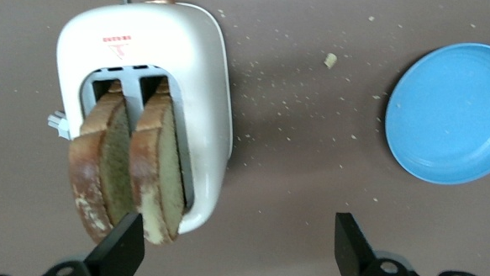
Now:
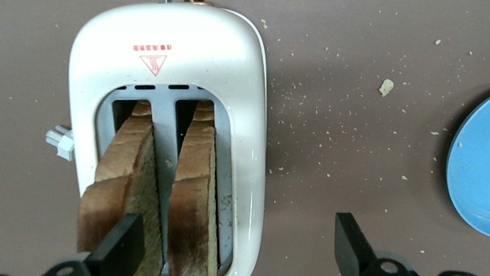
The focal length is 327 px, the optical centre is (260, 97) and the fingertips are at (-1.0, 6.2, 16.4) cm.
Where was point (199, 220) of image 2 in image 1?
[150, 153]
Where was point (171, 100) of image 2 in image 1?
[136, 78]
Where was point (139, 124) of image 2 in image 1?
[113, 97]
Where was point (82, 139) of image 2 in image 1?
[72, 112]
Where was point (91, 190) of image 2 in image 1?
[76, 139]
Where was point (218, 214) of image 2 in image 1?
[181, 163]
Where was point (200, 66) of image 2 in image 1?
[154, 51]
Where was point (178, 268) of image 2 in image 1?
[137, 185]
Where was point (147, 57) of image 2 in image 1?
[114, 46]
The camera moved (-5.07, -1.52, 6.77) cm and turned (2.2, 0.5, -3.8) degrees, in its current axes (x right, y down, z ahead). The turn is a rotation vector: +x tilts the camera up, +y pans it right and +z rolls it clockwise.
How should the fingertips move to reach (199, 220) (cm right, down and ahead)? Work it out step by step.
Match in image 1: (150, 153)
Lens distortion: small
Corrected for the turn = (150, 153) rotated by (-2.2, -0.5, 3.8) degrees = (142, 159)
Parallax in y = 159 - 220 = -61 px
Pixels from centre = 159 - 97 = 62 px
Depth = (focal length × move down - pixels from centre × move ahead) / parallax = (327 × (-1.52) - 62 × 6.77) / (-61) = (-497.04 - 419.74) / (-61) = -916.78 / (-61) = 15.0 cm
Right of the camera = (x - centre x) × depth / focal length = (199 - 260) × 15.0 / 327 = -2.8 cm
Down from the camera = (y - centre y) × depth / focal length = (220 - 97) × 15.0 / 327 = 5.6 cm
Offset = (right, down, depth) - fingertips = (-2.8, 5.6, 15.0) - (-1.0, 6.2, 16.4) = (-1.8, -0.6, -1.4) cm
Would closing now pinch that exact spot? yes
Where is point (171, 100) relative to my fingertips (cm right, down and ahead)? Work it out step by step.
Match in image 1: (136, 78)
Lens distortion: small
Corrected for the turn = (136, 78) rotated by (-2.2, -0.5, 3.8) degrees = (134, 82)
Parallax in x = 134 - 171 = -37 px
Pixels from centre = 134 - 260 = -126 px
Depth = (focal length × move right - pixels from centre × move ahead) / parallax = (327 × (-5.07) - (-126) × 6.77) / (-37) = (-1657.89 - (-853.02)) / (-37) = -804.87 / (-37) = 21.8 cm
Right of the camera = (x - centre x) × depth / focal length = (171 - 260) × 21.8 / 327 = -5.9 cm
Down from the camera = (y - centre y) × depth / focal length = (100 - 97) × 21.8 / 327 = 0.2 cm
Offset = (right, down, depth) - fingertips = (-5.9, 0.2, 21.8) - (-1.0, 6.2, 16.4) = (-4.9, -6.0, 5.4) cm
Would closing now pinch that exact spot? no
